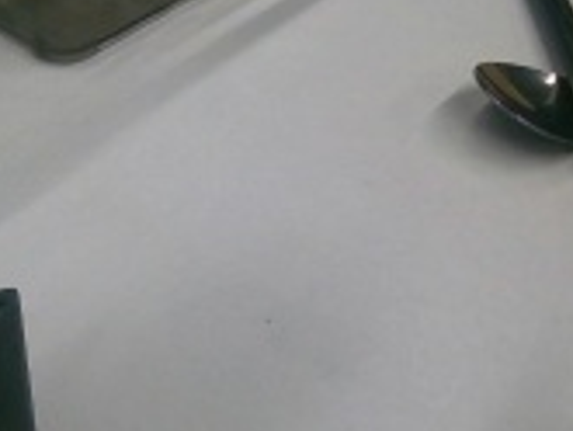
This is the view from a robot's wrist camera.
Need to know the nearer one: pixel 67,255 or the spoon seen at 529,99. Pixel 67,255.
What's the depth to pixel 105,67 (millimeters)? ~223 mm.
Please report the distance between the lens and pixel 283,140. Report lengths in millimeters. ~208 mm.
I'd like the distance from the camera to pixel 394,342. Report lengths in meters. ~0.165 m.
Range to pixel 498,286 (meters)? ~0.178 m.
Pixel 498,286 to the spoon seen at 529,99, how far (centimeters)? ~6.2 cm.
